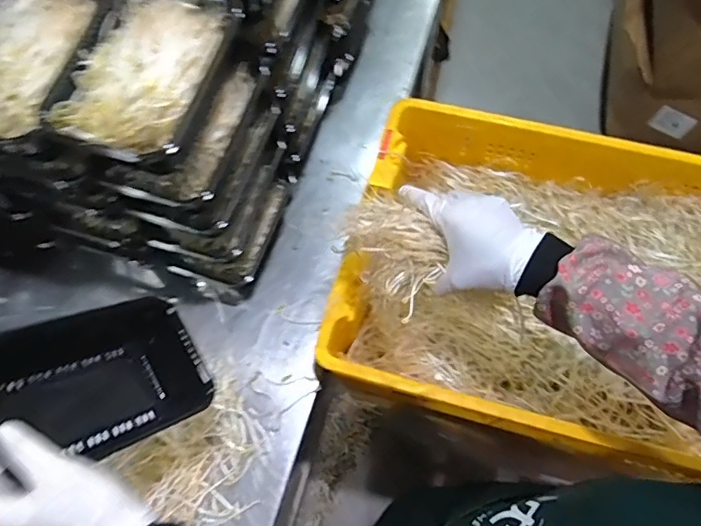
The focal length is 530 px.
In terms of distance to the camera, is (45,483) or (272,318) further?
(272,318)

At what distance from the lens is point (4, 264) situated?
740 mm

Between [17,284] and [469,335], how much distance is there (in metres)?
0.614

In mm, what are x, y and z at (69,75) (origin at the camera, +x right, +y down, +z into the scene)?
(-238, -159, 454)

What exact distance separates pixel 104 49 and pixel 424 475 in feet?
4.000

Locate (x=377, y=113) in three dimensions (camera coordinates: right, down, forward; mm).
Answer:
(41, -227, 803)

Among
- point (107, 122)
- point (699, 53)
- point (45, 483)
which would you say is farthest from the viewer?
point (699, 53)

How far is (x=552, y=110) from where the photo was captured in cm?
179.0

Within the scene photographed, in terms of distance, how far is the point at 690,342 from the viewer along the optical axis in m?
0.401

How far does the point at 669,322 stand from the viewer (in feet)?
1.325

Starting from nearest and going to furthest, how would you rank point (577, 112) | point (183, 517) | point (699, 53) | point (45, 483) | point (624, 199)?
point (45, 483) < point (183, 517) < point (624, 199) < point (699, 53) < point (577, 112)

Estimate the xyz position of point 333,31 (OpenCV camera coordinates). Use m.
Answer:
(-0.023, -0.323, 0.739)

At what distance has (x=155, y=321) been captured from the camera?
0.526 metres

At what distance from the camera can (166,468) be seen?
1.965 ft

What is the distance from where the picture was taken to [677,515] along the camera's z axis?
296 mm

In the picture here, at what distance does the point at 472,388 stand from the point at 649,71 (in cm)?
121.2

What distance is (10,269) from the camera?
742 mm

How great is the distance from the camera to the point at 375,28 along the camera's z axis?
87.8 centimetres

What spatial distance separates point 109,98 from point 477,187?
0.517 metres

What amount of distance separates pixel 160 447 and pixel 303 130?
0.440m

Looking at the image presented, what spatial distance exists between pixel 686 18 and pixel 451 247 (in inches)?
44.77

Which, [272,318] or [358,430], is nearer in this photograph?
[272,318]

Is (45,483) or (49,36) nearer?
(45,483)
